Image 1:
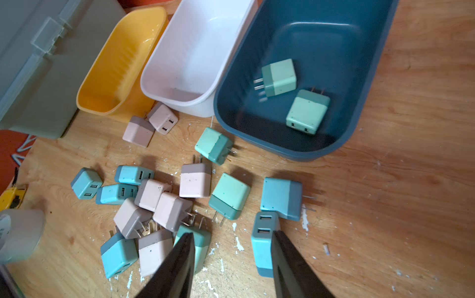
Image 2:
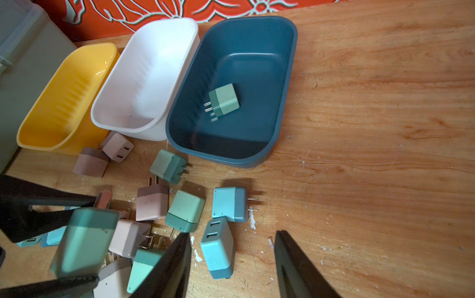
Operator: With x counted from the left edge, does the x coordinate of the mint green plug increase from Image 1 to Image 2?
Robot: no
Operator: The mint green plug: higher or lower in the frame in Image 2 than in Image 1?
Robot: lower
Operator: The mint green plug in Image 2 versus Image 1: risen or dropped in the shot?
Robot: dropped
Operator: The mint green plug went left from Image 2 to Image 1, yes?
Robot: no
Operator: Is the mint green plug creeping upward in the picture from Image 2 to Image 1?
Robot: yes
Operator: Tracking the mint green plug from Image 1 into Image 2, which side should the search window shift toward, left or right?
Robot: left
